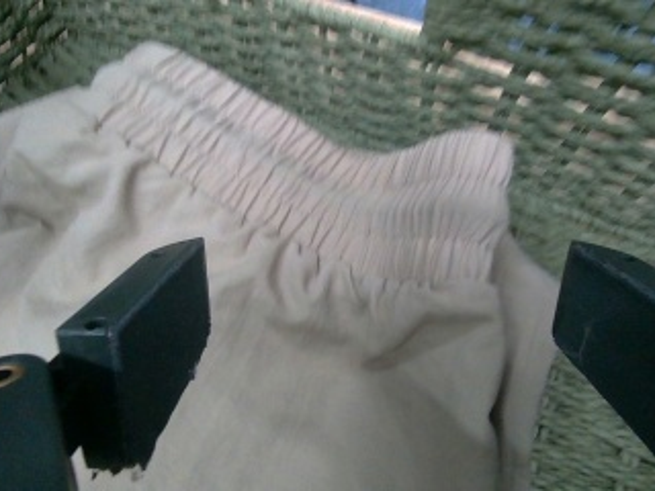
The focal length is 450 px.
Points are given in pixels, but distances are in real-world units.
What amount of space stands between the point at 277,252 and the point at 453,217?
64mm

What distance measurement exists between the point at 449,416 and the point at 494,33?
4.48 inches

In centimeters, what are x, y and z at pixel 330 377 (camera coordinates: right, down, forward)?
(0.1, 4.9, 16.5)

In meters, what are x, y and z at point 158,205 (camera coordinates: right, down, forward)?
(-0.062, -0.015, 0.166)

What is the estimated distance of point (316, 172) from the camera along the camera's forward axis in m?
0.173

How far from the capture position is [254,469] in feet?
0.510

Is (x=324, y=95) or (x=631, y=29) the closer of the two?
(x=631, y=29)

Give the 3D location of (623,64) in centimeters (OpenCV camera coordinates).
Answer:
(8.4, -5.2, 12.3)

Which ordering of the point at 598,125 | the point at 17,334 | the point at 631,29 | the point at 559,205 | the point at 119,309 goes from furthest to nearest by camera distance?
the point at 559,205 → the point at 17,334 → the point at 598,125 → the point at 631,29 → the point at 119,309

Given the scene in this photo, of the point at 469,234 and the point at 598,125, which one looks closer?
the point at 469,234

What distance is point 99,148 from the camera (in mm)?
165

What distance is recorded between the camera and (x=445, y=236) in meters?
0.125

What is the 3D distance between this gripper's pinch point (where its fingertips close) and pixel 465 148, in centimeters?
4.9

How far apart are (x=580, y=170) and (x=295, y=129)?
111 mm

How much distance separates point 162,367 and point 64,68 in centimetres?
26.3

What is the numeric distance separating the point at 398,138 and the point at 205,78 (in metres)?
0.088

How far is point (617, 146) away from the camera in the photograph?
0.486 feet

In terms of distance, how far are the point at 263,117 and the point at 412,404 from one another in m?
0.121

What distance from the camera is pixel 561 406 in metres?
0.155

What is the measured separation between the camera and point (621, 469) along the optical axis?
0.474ft

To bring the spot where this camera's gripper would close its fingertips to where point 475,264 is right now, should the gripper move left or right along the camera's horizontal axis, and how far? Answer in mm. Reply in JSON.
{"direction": "right", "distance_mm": 29}

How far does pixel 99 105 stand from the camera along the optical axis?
0.567 feet

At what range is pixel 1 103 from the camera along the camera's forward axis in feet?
0.820

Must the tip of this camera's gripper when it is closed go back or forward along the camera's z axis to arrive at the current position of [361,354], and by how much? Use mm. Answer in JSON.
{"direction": "forward", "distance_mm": 39}

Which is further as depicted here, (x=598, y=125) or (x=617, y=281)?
(x=598, y=125)

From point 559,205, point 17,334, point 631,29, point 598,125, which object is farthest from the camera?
point 559,205

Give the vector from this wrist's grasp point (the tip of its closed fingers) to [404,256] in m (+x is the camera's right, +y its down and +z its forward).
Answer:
(0.012, -0.003, 0.023)
